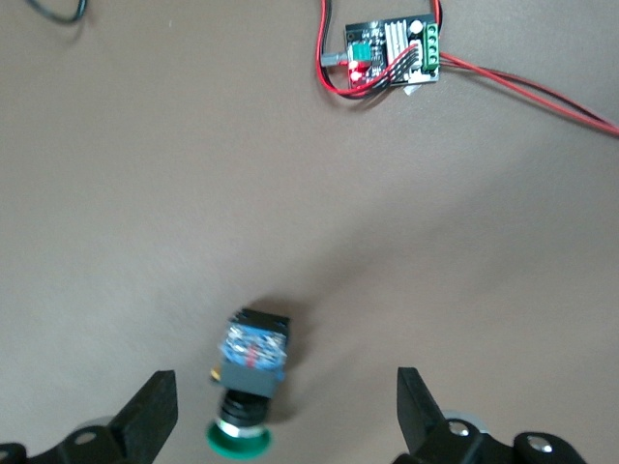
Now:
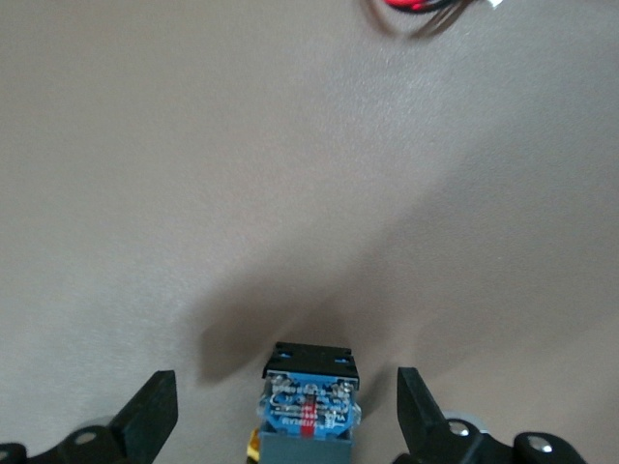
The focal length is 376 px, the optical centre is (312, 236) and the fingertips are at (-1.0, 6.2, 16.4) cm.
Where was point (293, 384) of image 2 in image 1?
[243, 333]
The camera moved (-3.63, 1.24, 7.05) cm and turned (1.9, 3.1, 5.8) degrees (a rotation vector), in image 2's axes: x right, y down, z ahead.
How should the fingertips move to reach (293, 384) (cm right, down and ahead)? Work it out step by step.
In image 1: (243, 333)
Lens distortion: small
Without the rotation = (243, 333) rotated by (-1.9, -3.1, -5.8) degrees = (232, 355)
Parallax in x = 232 − 293 = -61 px
Pixels from centre = 232 − 312 = -80 px
Depth = (focal length × move right − pixels from centre × move ahead) / parallax = (376 × (-3.63) − (-80) × 7.05) / (-61) = (-1364.88 − (-564)) / (-61) = -800.88 / (-61) = 13.1 cm
Right of the camera = (x − centre x) × depth / focal length = (293 − 312) × 13.1 / 376 = -0.7 cm
Down from the camera = (y − centre y) × depth / focal length = (384 − 236) × 13.1 / 376 = 5.2 cm
From the fingertips = (right, down, depth) − fingertips = (-0.7, 5.2, 13.1) − (-1.0, 6.2, 16.4) = (0.3, -1.0, -3.3) cm
Between the fingers? maybe
